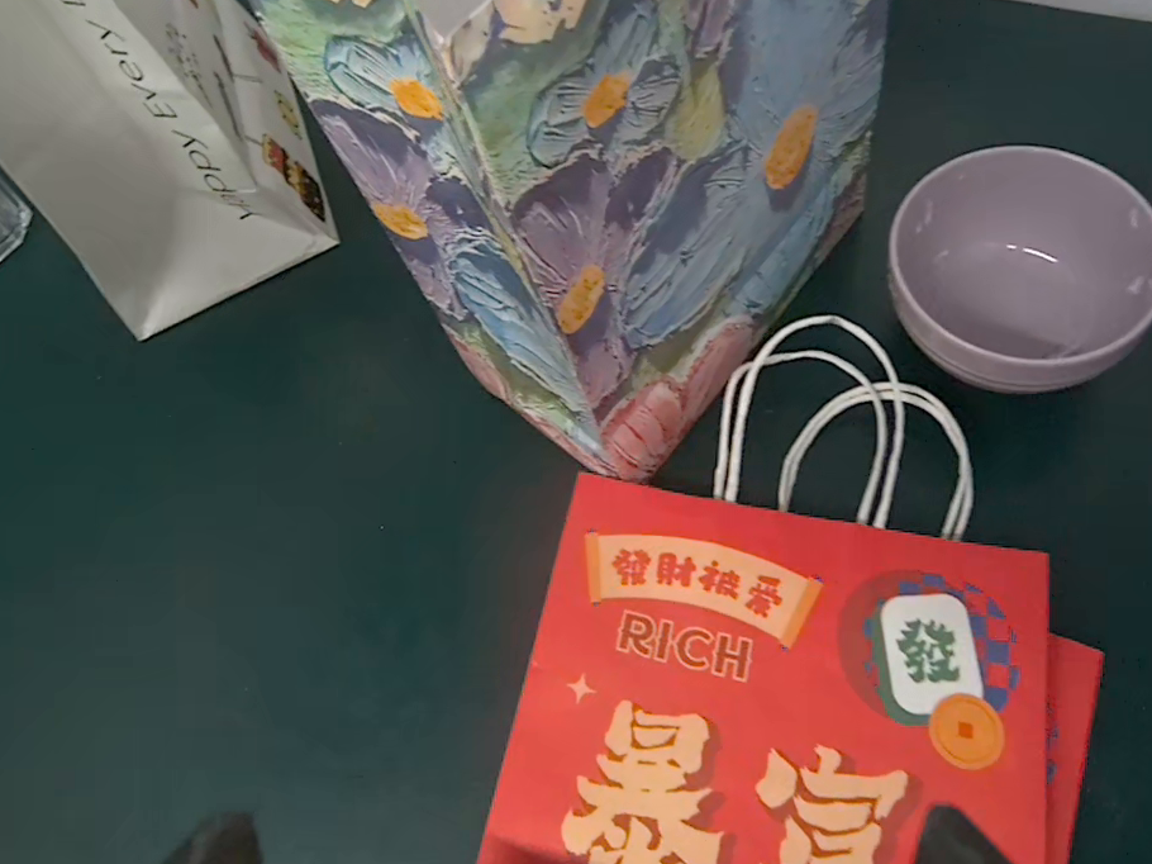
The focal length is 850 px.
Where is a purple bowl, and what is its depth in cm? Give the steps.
Pixel: (1026, 243)
Opposite edges: (1030, 146), (1030, 392)
Apparent size = 392 - 146 = 246 px
Real size ~ 11.8 cm
Distance = focal length * real size / apparent size = 850 * 11.8 / 246 = 40.8 cm
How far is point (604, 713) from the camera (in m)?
0.379
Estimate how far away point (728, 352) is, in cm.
44.2
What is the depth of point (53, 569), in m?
0.484
